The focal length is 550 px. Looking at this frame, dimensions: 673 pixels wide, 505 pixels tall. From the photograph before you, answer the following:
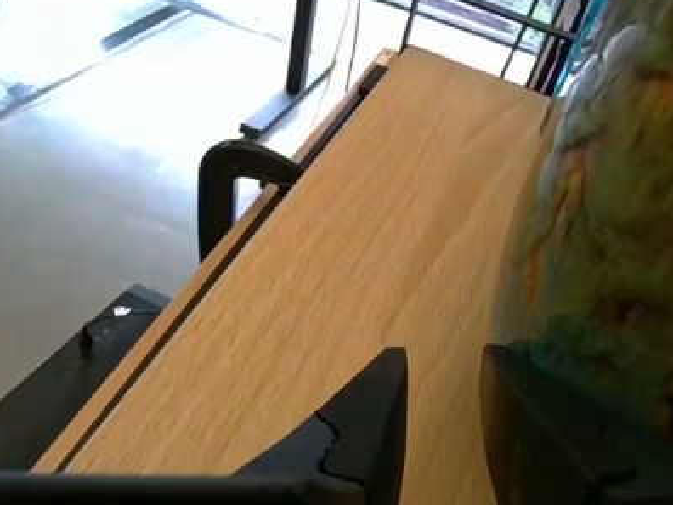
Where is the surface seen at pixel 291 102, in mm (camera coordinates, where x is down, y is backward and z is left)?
(-542, -2050, 157)

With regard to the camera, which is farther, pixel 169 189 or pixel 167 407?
pixel 169 189

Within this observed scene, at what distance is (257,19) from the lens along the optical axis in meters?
2.511

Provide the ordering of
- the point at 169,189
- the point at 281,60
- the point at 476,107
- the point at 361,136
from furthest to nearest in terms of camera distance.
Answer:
the point at 281,60 → the point at 169,189 → the point at 476,107 → the point at 361,136

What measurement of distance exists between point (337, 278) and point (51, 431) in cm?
58.7

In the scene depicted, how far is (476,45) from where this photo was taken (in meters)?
2.532

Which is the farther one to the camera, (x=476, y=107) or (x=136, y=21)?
(x=136, y=21)

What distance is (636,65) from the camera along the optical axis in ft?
0.215

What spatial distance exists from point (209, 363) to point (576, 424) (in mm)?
96

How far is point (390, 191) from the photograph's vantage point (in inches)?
8.11

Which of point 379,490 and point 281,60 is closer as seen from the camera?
point 379,490

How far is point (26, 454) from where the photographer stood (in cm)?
60.9

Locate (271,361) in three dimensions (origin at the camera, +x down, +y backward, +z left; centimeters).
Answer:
(2.8, -14.3, 1.6)

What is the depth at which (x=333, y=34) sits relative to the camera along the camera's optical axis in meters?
2.379

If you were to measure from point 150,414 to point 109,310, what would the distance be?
0.641 m

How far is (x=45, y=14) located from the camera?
7.259 ft

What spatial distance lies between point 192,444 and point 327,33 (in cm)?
247.6

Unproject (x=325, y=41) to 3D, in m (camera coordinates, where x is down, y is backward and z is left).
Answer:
(-0.881, -2.353, 0.039)

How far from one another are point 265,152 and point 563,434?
0.349 metres

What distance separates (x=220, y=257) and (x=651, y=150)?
30.8cm

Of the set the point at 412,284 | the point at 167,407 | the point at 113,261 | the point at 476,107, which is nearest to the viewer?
the point at 167,407

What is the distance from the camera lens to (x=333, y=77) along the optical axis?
7.321 ft

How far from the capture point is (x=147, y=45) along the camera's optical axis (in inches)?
86.47
